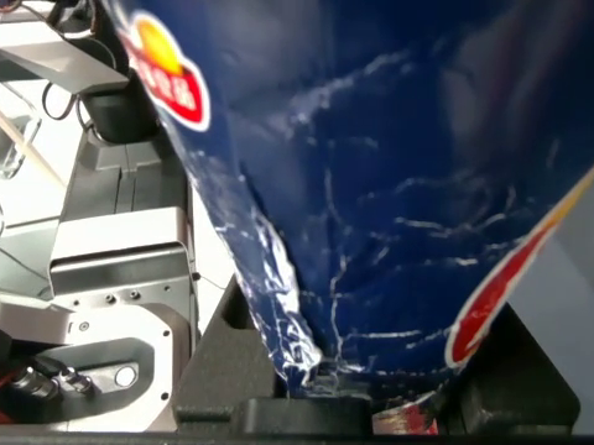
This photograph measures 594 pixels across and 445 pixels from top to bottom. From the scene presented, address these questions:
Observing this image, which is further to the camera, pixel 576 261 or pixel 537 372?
pixel 576 261

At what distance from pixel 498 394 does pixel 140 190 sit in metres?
0.470

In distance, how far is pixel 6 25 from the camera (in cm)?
38.7

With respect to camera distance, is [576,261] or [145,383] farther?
[145,383]

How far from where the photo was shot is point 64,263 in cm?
42.7

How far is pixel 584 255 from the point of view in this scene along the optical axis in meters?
0.251

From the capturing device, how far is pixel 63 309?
41.3 cm

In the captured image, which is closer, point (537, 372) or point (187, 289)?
point (537, 372)

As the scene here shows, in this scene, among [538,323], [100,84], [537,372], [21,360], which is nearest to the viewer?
[537,372]

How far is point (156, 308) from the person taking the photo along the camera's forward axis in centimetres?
40.5

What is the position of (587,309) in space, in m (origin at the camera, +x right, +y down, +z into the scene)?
(0.172, 0.052, 0.230)

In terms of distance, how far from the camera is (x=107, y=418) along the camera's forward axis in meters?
0.344

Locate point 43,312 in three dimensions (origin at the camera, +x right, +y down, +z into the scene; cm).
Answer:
(-23.4, 8.4, 38.8)

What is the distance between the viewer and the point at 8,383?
31.6 centimetres

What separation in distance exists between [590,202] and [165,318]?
1.206 feet

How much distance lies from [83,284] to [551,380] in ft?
1.481

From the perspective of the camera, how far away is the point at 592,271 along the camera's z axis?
244 mm

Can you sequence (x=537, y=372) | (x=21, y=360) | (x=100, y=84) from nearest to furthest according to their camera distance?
(x=537, y=372) → (x=21, y=360) → (x=100, y=84)

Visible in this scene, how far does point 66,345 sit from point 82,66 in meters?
0.273

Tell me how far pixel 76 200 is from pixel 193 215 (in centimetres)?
13.5

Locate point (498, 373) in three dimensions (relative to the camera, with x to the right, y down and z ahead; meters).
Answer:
(0.038, 0.029, 0.074)

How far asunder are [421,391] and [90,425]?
35.7 centimetres

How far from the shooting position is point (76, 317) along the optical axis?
1.311ft
